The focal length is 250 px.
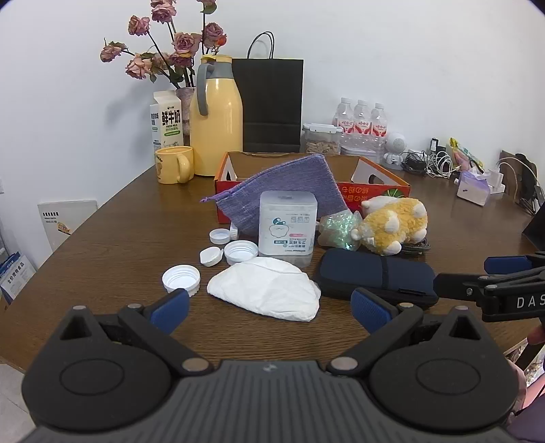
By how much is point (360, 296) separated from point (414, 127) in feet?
3.15

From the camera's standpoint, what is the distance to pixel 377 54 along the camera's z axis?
689 millimetres

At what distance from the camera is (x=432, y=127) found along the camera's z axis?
0.81 metres

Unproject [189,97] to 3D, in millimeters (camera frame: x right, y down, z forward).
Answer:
(-230, -370, 634)

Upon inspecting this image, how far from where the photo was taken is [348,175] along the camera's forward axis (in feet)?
2.01

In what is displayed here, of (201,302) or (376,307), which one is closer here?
(376,307)

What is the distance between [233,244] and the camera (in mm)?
318

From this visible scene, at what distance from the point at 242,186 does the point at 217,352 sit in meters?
0.18

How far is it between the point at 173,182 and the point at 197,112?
180 millimetres

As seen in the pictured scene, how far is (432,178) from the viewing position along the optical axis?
760mm

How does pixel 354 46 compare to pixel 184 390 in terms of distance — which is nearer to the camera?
pixel 184 390

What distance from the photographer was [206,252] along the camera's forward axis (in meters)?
0.31

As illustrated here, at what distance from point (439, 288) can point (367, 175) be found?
1.388 ft

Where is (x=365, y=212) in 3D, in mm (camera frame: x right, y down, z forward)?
(142, -23, 361)

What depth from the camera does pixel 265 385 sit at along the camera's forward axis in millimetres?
51

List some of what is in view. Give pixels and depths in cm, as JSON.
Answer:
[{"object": "mask", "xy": [266, 290], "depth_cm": 25.2}, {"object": "desk", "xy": [102, 245], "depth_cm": 32.9}]

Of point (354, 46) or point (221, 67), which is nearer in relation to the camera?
point (221, 67)

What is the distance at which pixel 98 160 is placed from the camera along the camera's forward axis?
2.697 feet
